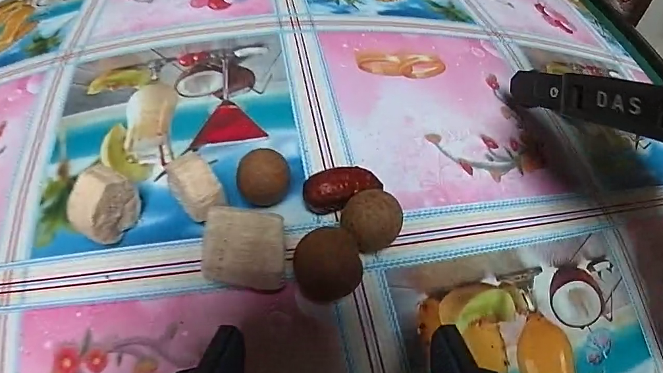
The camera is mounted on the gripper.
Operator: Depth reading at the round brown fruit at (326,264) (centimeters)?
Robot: 12.7
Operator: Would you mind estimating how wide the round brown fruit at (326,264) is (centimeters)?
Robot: 2.1
